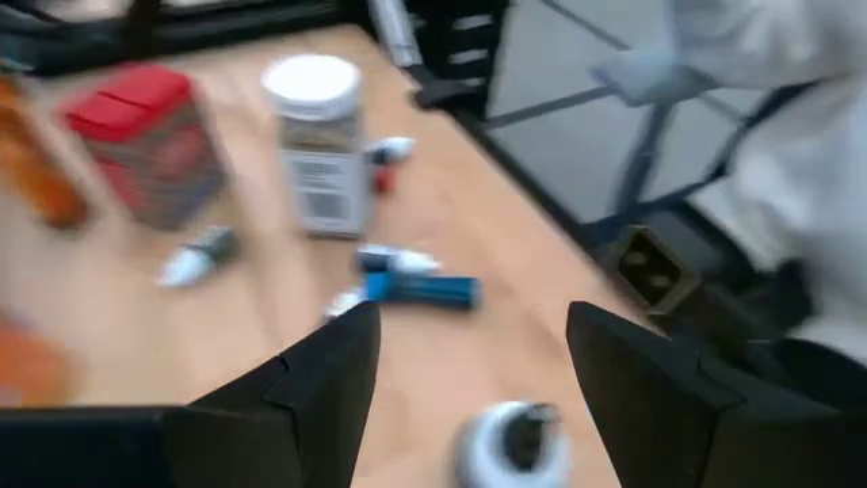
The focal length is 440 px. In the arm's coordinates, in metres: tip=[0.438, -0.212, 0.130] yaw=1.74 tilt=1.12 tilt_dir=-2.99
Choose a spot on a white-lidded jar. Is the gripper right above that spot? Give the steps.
White-lidded jar: at (316, 147)
Spot straight below the gripper: (449, 484)
Offset right in the picture: about -0.072 m
Offset up in the picture: about 0.137 m
Picture right, in the arm's axes = (cos(yaw), sin(yaw)) = (cos(1.74), sin(1.74)) = (-0.168, 0.986)
Picture up, in the arm's axes = (-sin(yaw), cos(yaw)) = (-0.986, -0.168)
Move = offset right * picture right + offset up * picture up = -0.072 * (-0.168, 0.986) + 0.137 * (-0.986, -0.168) = (-0.123, -0.094) m
New position = tip + move = (0.438, -0.212) + (-0.123, -0.094) = (0.315, -0.306) m
Length of the move = sqrt((-0.123)^2 + (-0.094)^2) = 0.155 m
Lined up (within 0.02 m)? 0.155 >= 0.02, so no
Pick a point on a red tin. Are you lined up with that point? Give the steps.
Red tin: at (149, 143)
Spot straight below the gripper: (449, 484)
Offset right in the picture: about -0.172 m
Offset up in the picture: about 0.152 m
Picture right, in the arm's axes = (cos(yaw), sin(yaw)) = (cos(1.74), sin(1.74)) = (-0.168, 0.986)
Picture up, in the arm's axes = (-sin(yaw), cos(yaw)) = (-0.986, -0.168)
Move = offset right * picture right + offset up * picture up = -0.172 * (-0.168, 0.986) + 0.152 * (-0.986, -0.168) = (-0.121, -0.195) m
New position = tip + move = (0.438, -0.212) + (-0.121, -0.195) = (0.317, -0.407) m
Length of the move = sqrt((-0.121)^2 + (-0.195)^2) = 0.229 m
Lined up (within 0.02 m)? 0.229 >= 0.02, so no
